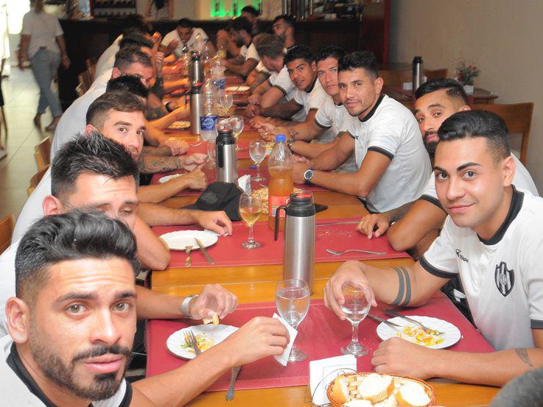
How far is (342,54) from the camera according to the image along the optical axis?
4.71 metres

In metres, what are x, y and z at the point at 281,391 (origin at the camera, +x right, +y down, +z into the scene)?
(0.02, 0.44, 1.66)

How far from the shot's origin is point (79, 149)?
2.06m

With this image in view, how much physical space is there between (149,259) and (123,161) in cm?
49

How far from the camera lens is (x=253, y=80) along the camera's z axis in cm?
708

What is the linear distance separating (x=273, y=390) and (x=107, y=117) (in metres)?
1.74

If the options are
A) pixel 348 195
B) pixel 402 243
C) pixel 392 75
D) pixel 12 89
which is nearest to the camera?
pixel 402 243

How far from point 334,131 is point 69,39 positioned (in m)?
6.80

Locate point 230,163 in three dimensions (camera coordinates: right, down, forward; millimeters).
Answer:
(-198, -195, 3427)

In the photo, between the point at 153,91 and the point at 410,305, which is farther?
the point at 153,91

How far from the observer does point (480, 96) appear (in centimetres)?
607

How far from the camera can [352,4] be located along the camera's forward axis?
37.2ft

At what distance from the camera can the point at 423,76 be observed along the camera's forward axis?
259 inches

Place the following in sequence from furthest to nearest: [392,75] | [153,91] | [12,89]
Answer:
[12,89] → [392,75] → [153,91]

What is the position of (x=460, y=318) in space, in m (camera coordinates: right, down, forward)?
(0.54, 0.33, 2.04)

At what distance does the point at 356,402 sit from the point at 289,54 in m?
4.09

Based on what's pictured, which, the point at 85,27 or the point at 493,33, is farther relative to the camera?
the point at 85,27

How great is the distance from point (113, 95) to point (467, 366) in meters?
2.00

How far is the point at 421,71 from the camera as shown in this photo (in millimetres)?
6445

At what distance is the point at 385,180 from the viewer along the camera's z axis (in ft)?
12.3

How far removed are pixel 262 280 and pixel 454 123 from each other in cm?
80

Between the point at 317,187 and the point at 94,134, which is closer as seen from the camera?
the point at 94,134

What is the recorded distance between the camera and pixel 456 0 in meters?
7.54
